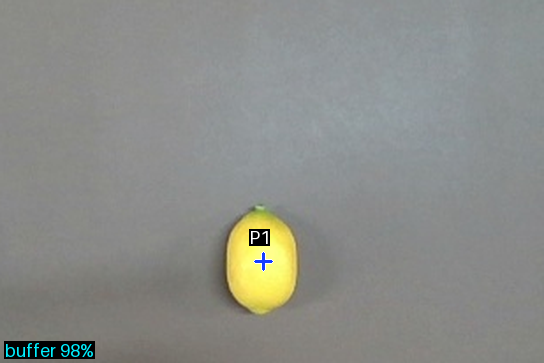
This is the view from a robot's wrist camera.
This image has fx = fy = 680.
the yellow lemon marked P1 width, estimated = 0.06 m
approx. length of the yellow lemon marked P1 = 0.09 m
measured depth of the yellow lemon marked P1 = 0.57 m
